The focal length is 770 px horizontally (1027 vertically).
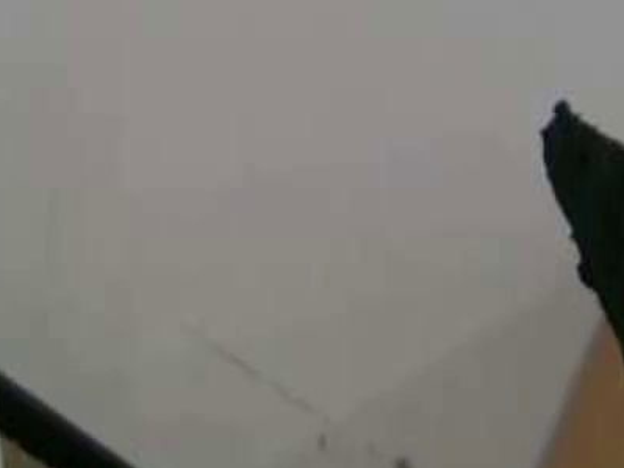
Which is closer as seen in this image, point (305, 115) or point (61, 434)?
point (305, 115)

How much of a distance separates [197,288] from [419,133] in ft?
0.830

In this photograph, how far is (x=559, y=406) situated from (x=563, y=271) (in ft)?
0.306

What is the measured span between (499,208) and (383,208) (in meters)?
0.096

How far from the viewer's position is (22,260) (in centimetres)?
82.9

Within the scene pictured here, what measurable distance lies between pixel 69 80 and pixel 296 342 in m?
0.303

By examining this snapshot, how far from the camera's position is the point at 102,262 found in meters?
0.803

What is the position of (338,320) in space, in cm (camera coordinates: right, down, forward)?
(2.2, 6.0, 75.0)

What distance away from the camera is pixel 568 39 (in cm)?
63.6

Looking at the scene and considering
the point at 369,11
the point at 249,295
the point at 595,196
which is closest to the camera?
the point at 595,196

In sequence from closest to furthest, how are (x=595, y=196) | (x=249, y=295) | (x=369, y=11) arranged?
(x=595, y=196) < (x=369, y=11) < (x=249, y=295)

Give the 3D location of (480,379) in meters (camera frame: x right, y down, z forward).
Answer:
(0.146, 0.095, 0.729)

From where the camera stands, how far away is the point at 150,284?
79.4 cm

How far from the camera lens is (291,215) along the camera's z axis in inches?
28.90

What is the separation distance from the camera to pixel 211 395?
0.808 meters

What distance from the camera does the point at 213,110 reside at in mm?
726

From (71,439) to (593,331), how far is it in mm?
546

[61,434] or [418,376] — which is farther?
[61,434]

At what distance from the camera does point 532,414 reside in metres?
0.724

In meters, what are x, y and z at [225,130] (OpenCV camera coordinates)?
(-0.083, -0.074, 0.728)

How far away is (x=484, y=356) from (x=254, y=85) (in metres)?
0.273

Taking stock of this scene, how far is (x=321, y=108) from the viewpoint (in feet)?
2.295

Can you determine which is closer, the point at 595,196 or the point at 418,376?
the point at 595,196
